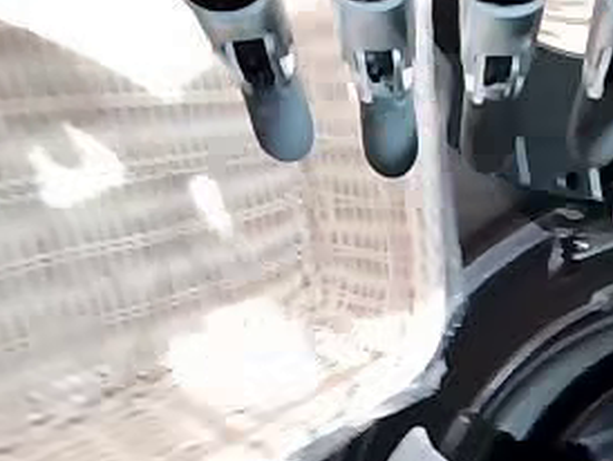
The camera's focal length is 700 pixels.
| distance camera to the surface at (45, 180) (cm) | 29 |
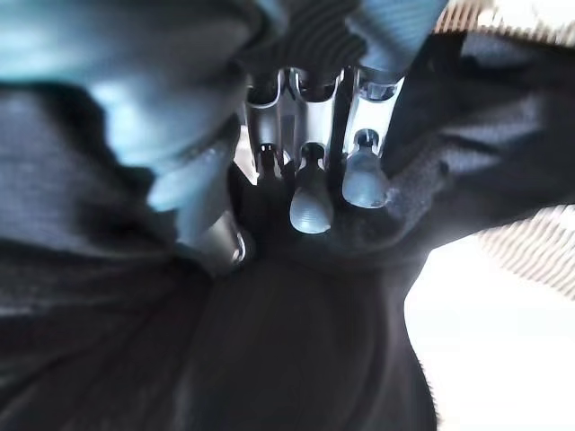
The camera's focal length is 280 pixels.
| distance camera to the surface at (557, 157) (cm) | 13 |
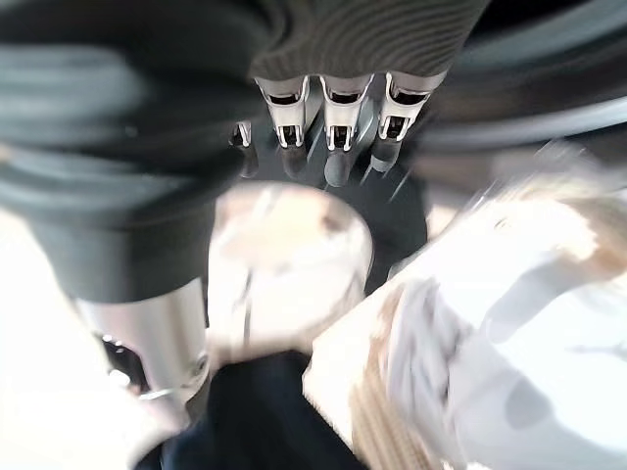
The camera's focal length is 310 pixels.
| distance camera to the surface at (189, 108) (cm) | 5 |
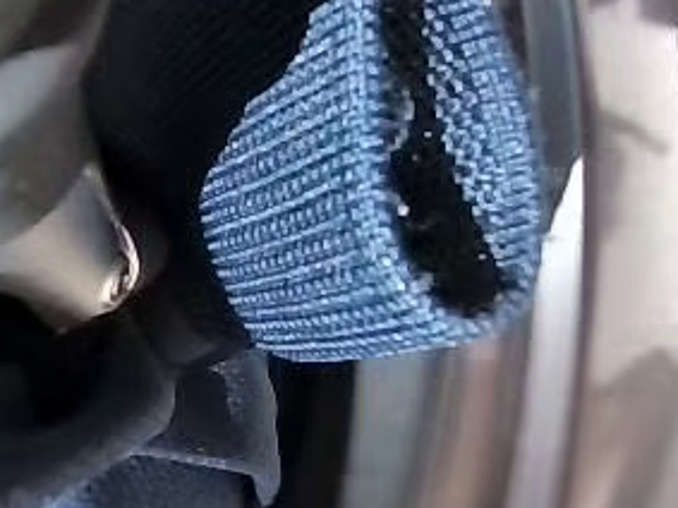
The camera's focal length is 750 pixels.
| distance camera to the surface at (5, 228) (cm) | 7 |
